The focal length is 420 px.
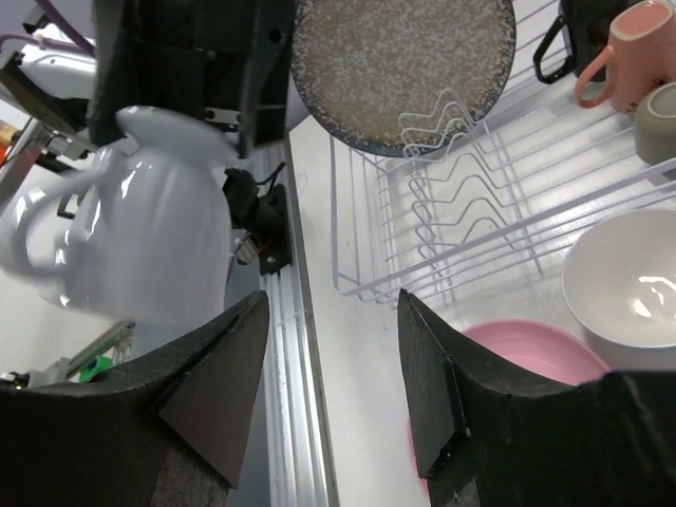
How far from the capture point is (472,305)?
1.531 feet

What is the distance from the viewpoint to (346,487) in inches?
18.38

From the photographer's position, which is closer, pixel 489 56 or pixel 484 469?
pixel 484 469

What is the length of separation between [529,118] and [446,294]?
25.2cm

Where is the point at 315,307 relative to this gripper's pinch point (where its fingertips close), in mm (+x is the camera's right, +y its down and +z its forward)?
(-41, 66, 477)

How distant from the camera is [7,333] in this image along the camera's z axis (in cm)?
258.8

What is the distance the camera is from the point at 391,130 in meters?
0.586

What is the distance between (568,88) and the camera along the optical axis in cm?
51.3

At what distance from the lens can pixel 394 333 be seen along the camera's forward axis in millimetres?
517

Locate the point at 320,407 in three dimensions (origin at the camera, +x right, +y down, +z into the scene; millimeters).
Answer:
(-34, 203, 541)

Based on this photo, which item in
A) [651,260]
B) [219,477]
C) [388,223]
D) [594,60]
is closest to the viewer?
[219,477]

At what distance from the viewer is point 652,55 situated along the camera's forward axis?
1.192 feet

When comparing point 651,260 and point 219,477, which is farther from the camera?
point 651,260

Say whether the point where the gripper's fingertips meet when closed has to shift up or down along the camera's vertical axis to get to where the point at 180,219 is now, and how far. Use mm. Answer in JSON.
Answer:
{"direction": "up", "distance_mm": 38}

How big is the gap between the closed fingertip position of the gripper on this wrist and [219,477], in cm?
6.8

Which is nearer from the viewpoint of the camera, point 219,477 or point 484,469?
point 484,469

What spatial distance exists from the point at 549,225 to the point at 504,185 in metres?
0.082

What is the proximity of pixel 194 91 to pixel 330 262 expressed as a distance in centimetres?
40.8

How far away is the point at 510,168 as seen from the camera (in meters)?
0.516

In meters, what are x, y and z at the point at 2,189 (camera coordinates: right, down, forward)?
(-0.786, -0.142, 0.939)

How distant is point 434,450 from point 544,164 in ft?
1.576

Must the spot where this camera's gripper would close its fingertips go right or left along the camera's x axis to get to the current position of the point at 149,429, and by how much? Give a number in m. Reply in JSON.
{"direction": "left", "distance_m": 0.025}

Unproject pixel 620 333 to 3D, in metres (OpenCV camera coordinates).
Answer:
(0.227, 0.068, 0.341)

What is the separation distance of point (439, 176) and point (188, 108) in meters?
0.393

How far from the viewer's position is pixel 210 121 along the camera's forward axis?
279mm

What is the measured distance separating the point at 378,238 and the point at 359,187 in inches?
4.65

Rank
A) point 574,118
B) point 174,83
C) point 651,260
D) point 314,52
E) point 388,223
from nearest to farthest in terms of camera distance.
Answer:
1. point 174,83
2. point 651,260
3. point 574,118
4. point 314,52
5. point 388,223
